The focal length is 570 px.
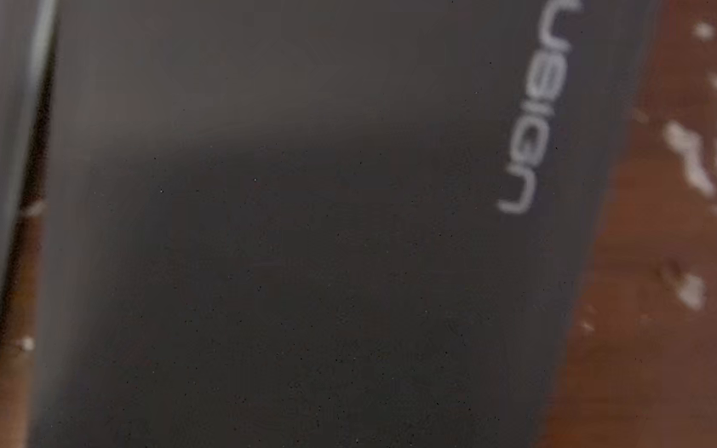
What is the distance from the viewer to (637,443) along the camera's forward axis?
0.349 feet

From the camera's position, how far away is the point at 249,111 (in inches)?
2.77

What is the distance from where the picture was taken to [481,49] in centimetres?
7.3

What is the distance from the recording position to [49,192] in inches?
2.62

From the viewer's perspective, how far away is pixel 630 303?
0.10 meters

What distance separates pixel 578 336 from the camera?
103 millimetres

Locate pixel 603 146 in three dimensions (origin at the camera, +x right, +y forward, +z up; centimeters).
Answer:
(2.8, 7.5, 0.8)

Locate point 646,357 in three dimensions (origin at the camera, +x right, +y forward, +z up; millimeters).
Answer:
(45, 104, -20)

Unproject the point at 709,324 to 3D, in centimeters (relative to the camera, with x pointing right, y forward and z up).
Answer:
(5.4, 10.4, -1.5)

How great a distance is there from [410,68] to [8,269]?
7.4cm

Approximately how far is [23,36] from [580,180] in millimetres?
78

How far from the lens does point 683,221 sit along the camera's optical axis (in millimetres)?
101

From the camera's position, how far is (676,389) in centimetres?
10.5

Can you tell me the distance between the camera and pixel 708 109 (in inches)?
3.89
